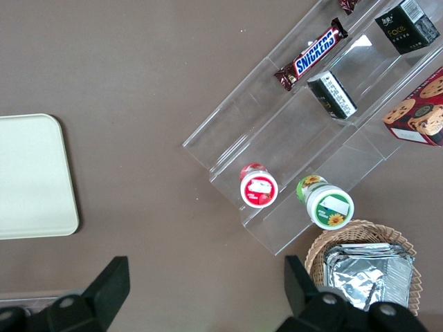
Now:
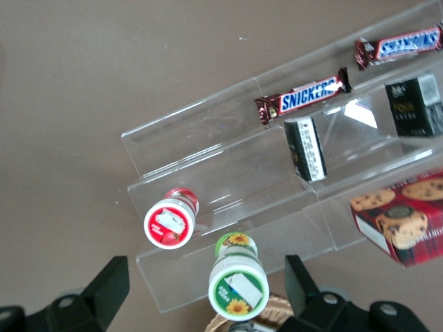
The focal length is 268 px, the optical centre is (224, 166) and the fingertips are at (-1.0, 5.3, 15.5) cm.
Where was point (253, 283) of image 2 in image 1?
[340, 199]
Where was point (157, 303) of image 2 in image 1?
[269, 249]
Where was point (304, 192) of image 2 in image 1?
[344, 127]
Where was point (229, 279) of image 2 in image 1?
[322, 202]
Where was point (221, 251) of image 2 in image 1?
[305, 191]
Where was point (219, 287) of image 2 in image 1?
[318, 210]
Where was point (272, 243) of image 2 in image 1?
[336, 174]
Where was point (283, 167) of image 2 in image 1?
[318, 117]
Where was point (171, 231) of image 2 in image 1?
[262, 193]
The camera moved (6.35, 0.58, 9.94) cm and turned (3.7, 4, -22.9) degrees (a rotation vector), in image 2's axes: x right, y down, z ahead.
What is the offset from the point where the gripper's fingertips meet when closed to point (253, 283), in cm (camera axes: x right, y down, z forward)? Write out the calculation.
Match in image 1: (340, 199)
Lens distortion: small
With the camera's turn undone = (340, 199) rotated by (-3.7, -4, 22.9) degrees = (296, 254)
Disparity in x = 296 - 253 = 43 px
Pixels from centre = 296 - 224 = 72 px
Depth = (focal length · move right - pixels from centre · move ahead) / disparity = (268 · 6.35 - 72 · 9.94) / 43 = (1701.8 - 715.68) / 43 = 986.12 / 43 = 22.9 cm
Right of the camera = (x - centre x) · depth / focal length = (253 - 224) · 22.9 / 268 = 2.5 cm
Down from the camera = (y - centre y) · depth / focal length = (283 - 166) · 22.9 / 268 = 10.0 cm
From the fingertips = (right, down, depth) - fingertips = (2.5, 10.0, 22.9) - (-1.0, 5.3, 15.5) = (3.5, 4.7, 7.4) cm
Between the fingers? no
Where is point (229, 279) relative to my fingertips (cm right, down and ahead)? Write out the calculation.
Match in image 1: (322, 202)
Lens distortion: small
With the camera's turn undone = (322, 202) rotated by (-3.7, -4, 22.9) degrees = (278, 250)
Disparity in x = 278 - 229 = 49 px
Pixels from centre = 278 - 224 = 54 px
Depth = (focal length · move right - pixels from centre · move ahead) / disparity = (268 · 6.35 - 54 · 9.94) / 49 = (1701.8 - 536.76) / 49 = 1165.04 / 49 = 23.8 cm
Right of the camera = (x - centre x) · depth / focal length = (229 - 224) · 23.8 / 268 = 0.4 cm
Down from the camera = (y - centre y) · depth / focal length = (279 - 166) · 23.8 / 268 = 10.0 cm
From the fingertips = (right, down, depth) - fingertips = (0.4, 10.0, 23.8) - (-1.0, 5.3, 15.5) = (1.4, 4.7, 8.3) cm
Between the fingers? no
